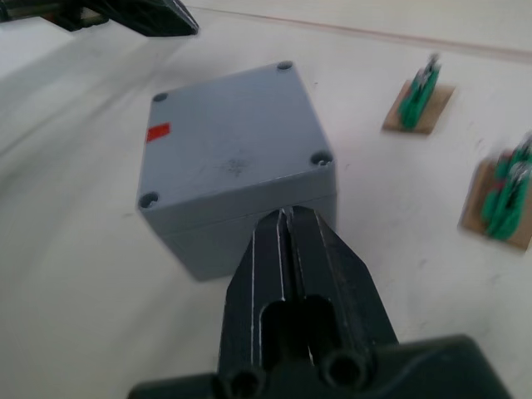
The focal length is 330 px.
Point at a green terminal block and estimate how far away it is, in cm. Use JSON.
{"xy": [412, 105], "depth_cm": 18.4}
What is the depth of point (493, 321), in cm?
12.1
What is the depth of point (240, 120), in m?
0.118
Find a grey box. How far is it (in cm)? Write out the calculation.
Position in the image: (237, 150)
Opposite edges: (138, 208), (321, 130)
Size in pixels = √((321 - 138)² + (208 - 130)²) = 199 px
Real size ≈ 6.2 cm
Distance = focal length × real size / size in pixels = 330 × 6.2 / 199 = 10.3 cm
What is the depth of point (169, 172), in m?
0.105
